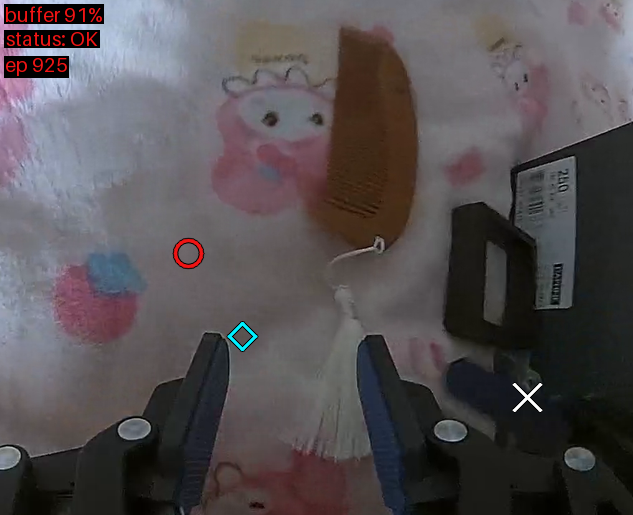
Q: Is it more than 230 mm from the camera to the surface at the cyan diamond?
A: no
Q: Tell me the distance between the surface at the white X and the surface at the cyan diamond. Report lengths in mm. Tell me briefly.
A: Approximately 111 mm.
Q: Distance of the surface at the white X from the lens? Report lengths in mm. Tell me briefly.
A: 151 mm.
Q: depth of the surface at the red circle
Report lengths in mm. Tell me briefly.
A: The camera is 150 mm from the surface at the red circle.
